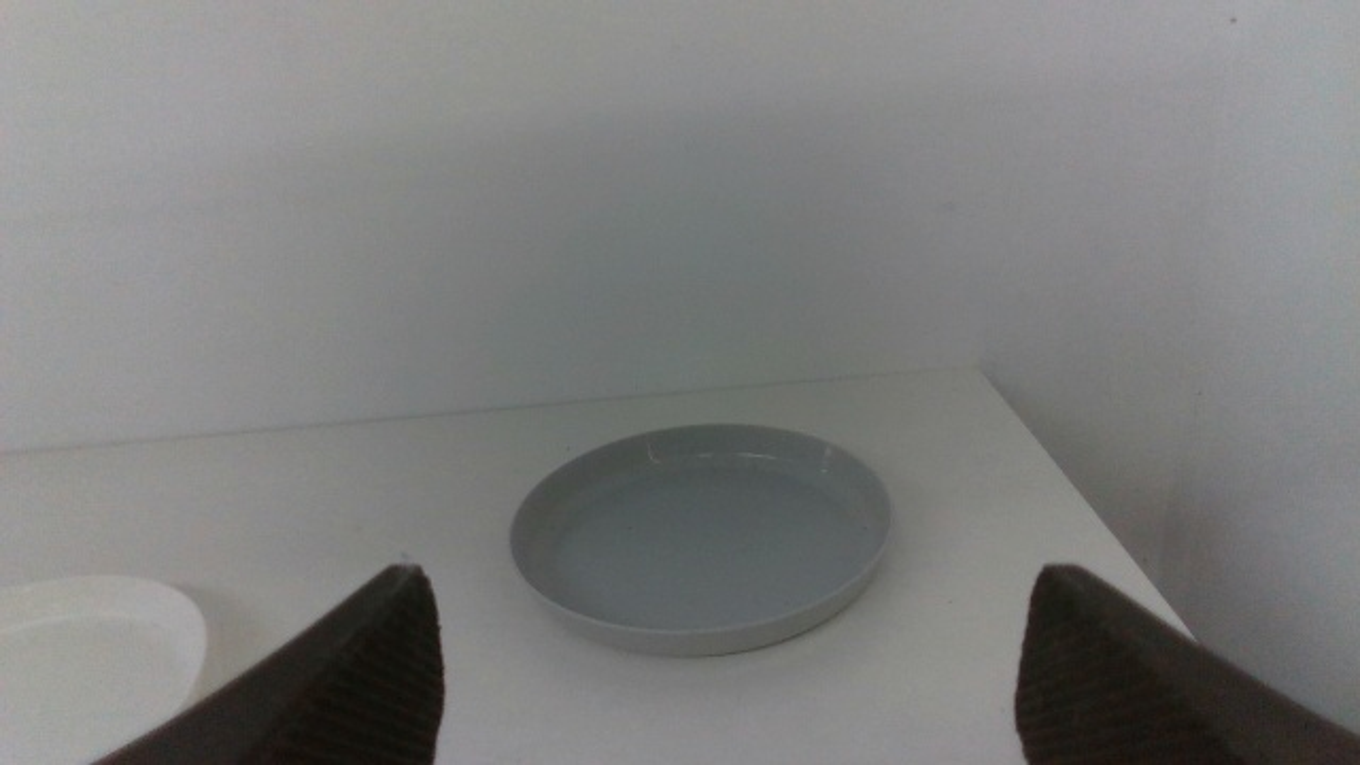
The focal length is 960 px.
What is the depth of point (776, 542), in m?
0.477
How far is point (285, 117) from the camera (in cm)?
58.3
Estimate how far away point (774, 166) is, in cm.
60.4
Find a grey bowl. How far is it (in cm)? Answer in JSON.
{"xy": [702, 528], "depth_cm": 49.3}
